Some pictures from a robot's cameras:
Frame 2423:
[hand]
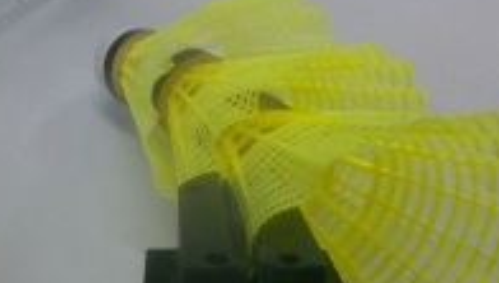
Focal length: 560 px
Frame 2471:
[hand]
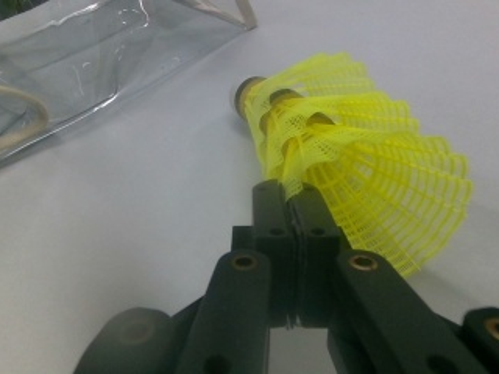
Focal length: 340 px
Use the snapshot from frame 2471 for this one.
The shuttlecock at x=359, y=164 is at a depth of 151 mm.
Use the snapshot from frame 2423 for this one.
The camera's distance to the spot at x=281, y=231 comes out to 88 mm.
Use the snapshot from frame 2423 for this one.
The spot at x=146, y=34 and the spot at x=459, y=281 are 116 mm apart.
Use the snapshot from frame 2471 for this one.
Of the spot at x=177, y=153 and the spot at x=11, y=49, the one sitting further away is the spot at x=11, y=49.
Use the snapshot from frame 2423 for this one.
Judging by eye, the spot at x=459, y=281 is 121 mm from the camera.
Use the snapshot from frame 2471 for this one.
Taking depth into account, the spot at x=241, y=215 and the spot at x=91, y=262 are 74 mm apart.
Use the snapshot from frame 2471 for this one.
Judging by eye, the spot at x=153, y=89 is 248 mm from the camera.
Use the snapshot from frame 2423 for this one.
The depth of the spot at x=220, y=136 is 118 mm.
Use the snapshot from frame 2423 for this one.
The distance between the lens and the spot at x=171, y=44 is 159 mm.
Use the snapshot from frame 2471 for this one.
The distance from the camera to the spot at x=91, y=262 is 160 mm.
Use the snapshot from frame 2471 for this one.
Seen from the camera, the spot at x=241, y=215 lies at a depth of 163 mm.
